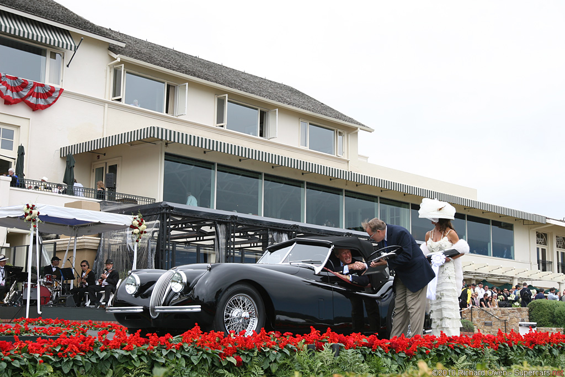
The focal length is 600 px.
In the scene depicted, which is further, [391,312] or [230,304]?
[391,312]

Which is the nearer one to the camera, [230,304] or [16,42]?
[230,304]

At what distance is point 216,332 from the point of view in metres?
6.25

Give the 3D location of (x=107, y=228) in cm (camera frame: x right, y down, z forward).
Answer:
(-464, 107, 1598)

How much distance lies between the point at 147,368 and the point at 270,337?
1.29 m

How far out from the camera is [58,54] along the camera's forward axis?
23406 mm

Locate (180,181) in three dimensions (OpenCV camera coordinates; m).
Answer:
(-3.92, -0.25, 23.08)

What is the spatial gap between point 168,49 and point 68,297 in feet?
62.8

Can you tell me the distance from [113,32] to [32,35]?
7.79 m

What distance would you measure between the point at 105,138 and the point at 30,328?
14.7 meters

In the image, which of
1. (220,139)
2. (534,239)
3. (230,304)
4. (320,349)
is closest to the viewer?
(320,349)

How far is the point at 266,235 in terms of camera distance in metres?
18.6

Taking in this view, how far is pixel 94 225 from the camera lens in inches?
633

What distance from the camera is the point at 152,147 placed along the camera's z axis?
891 inches

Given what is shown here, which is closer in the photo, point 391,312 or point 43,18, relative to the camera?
point 391,312

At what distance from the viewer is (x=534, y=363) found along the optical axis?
21.5ft

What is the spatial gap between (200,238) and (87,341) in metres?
14.7

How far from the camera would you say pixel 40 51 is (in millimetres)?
22891

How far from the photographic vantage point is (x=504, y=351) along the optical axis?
670 centimetres

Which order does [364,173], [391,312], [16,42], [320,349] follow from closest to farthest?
[320,349] → [391,312] → [16,42] → [364,173]

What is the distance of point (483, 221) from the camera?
36.5 m

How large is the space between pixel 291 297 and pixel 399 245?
150 cm

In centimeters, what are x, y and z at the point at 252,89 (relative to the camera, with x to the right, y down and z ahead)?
(-145, -486, 2962)
